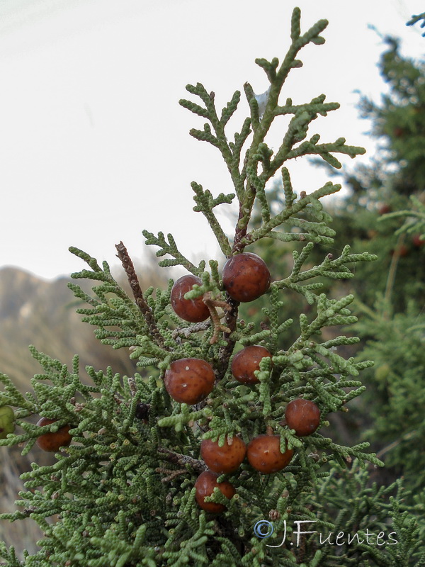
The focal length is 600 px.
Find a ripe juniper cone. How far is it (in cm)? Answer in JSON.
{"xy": [189, 380], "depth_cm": 11.4}
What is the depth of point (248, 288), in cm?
11.7
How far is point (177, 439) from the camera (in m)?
0.146
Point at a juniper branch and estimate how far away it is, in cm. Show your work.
Position in the image: (138, 293)
Endpoints: (118, 244), (162, 347)
Apparent span = √((162 - 118)² + (347 - 244)²) = 112 px
True span ≈ 2.3 cm
Distance from the camera = focal length × true span / apparent span = 600 × 2.3 / 112 = 12.3 cm
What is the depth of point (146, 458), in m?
0.138
